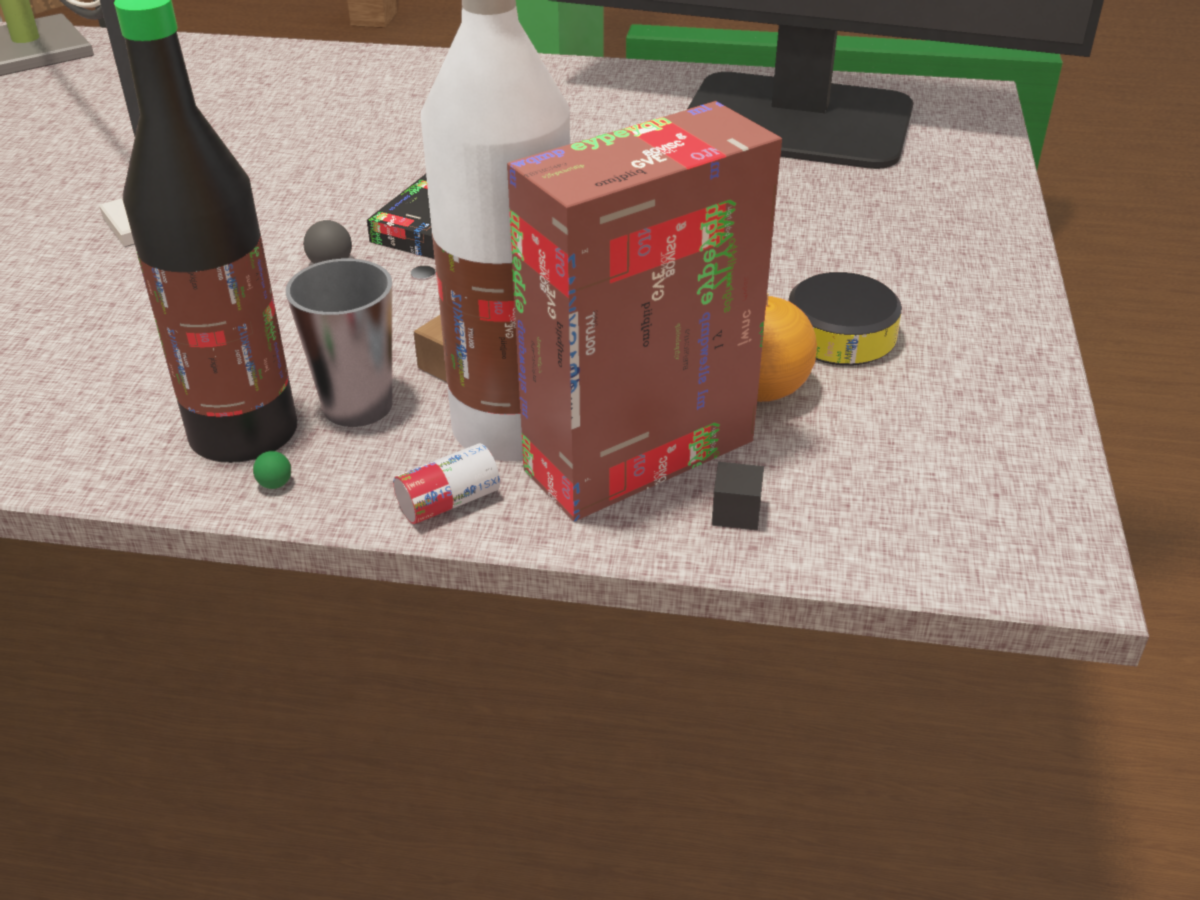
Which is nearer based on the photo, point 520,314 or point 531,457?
point 520,314

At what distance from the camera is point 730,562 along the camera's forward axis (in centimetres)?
77.5

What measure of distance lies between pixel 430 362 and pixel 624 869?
782 millimetres

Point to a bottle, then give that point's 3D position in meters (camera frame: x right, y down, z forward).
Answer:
(470, 212), at (-0.076, -0.140, 0.735)

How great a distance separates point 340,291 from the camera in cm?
87.4

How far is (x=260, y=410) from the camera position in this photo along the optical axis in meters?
0.835

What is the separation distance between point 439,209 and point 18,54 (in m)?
0.875

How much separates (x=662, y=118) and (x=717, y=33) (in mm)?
1657

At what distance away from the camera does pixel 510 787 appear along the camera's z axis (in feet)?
5.058

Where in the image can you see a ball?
(272, 470)

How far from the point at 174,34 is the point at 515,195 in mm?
211

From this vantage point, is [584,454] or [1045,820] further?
[1045,820]

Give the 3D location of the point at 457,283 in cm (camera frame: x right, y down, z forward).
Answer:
(-8.8, -10.3, 77.4)

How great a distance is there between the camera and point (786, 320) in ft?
2.830

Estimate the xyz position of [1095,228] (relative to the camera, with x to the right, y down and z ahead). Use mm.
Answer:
(1036, -463, 2613)

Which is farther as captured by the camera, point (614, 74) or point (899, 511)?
point (614, 74)

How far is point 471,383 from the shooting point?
2.686ft

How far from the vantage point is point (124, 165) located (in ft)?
3.928

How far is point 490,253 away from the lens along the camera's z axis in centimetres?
75.0
